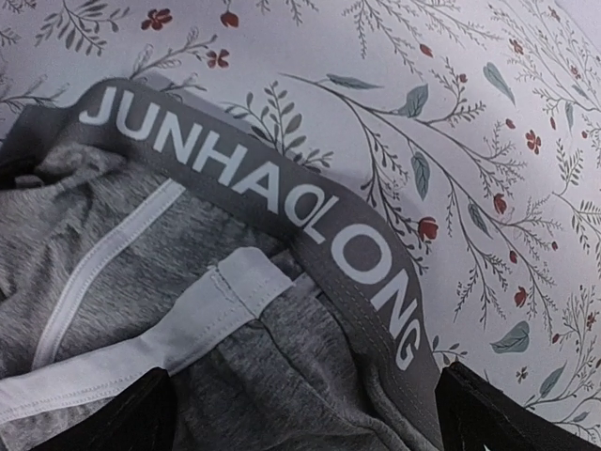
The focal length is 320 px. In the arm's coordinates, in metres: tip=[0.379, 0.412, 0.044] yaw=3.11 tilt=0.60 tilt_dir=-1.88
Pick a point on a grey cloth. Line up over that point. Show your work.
Grey cloth: pixel (283, 385)
Going straight down, the gripper lands at: (301, 377)
Error right in the image ≈ -0.007 m
Error up in the image ≈ -0.003 m
Image right, in the arm's axes = (cos(yaw), sin(yaw)) = (cos(3.11), sin(3.11)) = (-1.000, 0.032)
Image up, in the arm's axes = (-sin(yaw), cos(yaw)) = (-0.032, -1.000)
Move = error right * image right + error up * image up = -0.007 * (-1.000, 0.032) + (-0.003) * (-0.032, -1.000) = (0.007, 0.003) m
Target = tip + move = (0.379, 0.412) + (0.007, 0.003) = (0.386, 0.415) m
Length of the move = sqrt(0.007^2 + 0.003^2) = 0.008 m
Already lined up (within 0.02 m)? 0.008 < 0.02, so yes
